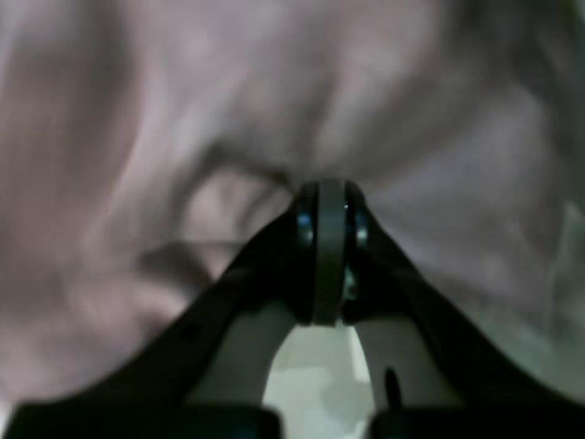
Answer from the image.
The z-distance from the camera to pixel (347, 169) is 15.3 cm.
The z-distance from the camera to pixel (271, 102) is 15.2 cm.
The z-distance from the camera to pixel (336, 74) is 15.0 cm.
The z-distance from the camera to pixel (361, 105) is 15.1 cm.
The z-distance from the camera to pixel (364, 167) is 15.3 cm.
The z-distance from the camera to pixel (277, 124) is 15.3 cm.
